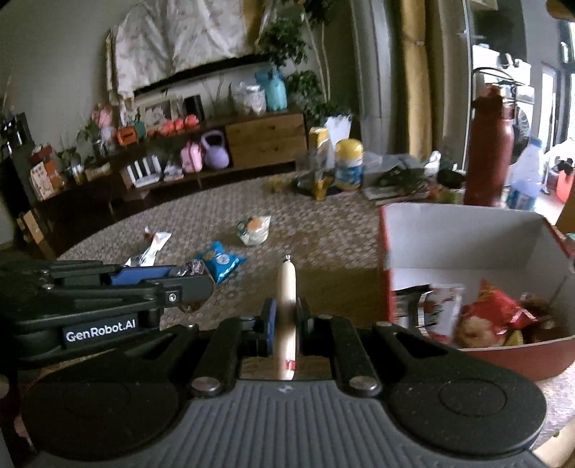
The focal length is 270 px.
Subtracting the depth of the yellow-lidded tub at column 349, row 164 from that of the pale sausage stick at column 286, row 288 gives -0.419 metres.
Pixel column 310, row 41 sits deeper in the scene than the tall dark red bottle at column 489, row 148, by 0.991 metres.
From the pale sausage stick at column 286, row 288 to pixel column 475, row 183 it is 0.520 metres.
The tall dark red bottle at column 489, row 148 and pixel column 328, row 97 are 1.453 metres apart.
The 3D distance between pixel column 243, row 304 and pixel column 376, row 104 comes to 1.574 metres.
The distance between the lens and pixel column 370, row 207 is 0.529 metres.
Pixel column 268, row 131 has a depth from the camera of 1.595 metres.
